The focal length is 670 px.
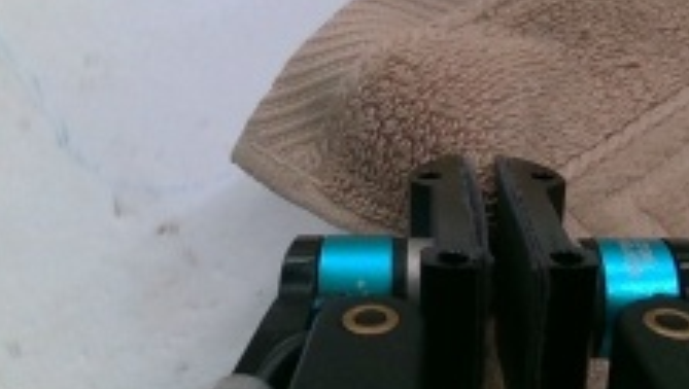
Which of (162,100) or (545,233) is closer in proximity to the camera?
(545,233)

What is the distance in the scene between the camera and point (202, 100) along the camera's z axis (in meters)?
0.19

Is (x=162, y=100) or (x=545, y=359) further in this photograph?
(x=162, y=100)

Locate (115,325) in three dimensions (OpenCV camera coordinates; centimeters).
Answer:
(-5.0, 2.9, 15.6)

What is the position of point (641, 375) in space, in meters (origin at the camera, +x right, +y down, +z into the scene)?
(0.029, 0.018, 0.063)

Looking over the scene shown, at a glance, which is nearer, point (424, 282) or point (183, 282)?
point (424, 282)

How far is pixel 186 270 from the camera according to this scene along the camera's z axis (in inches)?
6.37

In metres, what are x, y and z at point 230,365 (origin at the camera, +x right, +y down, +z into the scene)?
(-0.024, 0.037, 0.148)

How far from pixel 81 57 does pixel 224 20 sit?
0.139ft

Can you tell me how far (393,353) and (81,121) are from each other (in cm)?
15.0

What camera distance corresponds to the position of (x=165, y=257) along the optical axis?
0.16 m

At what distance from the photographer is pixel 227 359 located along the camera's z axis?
0.15 meters

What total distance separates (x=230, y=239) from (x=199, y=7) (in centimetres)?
8.5

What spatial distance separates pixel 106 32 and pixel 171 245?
8.1 cm

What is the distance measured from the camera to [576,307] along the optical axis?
7.7 cm

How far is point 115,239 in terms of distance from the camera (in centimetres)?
16.8

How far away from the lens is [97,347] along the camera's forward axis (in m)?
0.15

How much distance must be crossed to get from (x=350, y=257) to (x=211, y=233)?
0.291 ft

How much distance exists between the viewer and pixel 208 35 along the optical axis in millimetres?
205

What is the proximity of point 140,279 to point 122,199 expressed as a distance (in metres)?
0.02

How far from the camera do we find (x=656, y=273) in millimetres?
77

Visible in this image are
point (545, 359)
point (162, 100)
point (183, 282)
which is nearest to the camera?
point (545, 359)

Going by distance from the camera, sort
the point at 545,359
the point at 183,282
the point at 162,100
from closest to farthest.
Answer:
the point at 545,359 → the point at 183,282 → the point at 162,100
